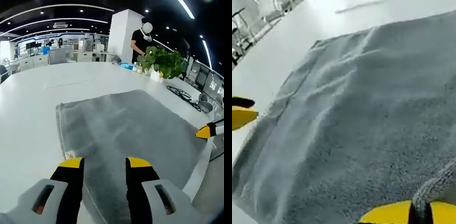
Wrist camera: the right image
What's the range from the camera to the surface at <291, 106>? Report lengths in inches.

About 13.4 in

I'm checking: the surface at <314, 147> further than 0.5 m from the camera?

No

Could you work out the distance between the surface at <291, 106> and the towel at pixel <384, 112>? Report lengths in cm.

About 16.9 cm

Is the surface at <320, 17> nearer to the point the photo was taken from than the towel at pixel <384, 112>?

No

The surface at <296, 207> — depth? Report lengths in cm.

About 21.4 cm

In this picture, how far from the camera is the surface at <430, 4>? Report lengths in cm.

About 36.5 cm

